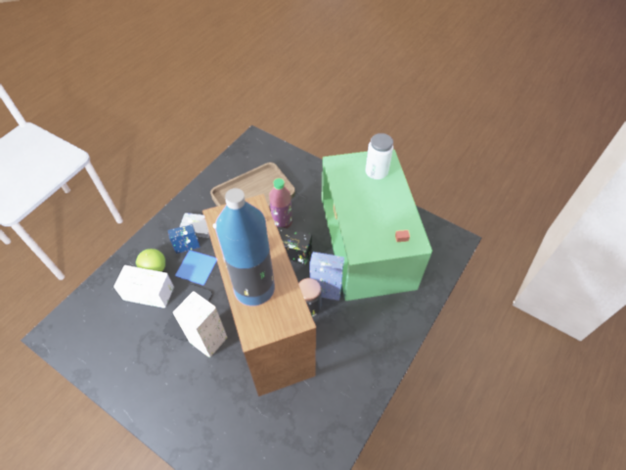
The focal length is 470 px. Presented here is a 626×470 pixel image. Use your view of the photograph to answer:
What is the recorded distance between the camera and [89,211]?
2.423m

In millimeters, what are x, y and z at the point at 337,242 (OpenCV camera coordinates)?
(76, 22, 1437)

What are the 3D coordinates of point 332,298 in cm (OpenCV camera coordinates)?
(5.4, 17.9, 133.7)

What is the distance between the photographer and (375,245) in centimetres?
121.1

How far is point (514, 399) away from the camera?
6.205 ft

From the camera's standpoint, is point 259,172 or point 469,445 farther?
point 469,445

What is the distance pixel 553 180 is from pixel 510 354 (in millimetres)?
1073

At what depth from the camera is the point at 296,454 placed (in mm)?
1113

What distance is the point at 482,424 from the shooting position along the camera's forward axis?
6.025 ft

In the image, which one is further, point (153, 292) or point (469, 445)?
point (469, 445)

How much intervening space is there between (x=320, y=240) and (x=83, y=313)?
2.322 feet

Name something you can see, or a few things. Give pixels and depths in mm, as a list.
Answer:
- bottle (281,205): 1378 mm
- jar (380,156): 1254 mm
- tile (196,267): 1398 mm

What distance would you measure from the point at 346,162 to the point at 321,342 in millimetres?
517

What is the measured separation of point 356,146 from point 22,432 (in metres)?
2.057

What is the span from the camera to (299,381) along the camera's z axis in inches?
47.54

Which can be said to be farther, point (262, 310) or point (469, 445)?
point (469, 445)

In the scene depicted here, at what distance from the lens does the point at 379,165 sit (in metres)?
1.285

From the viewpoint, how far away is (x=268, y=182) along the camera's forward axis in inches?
62.43
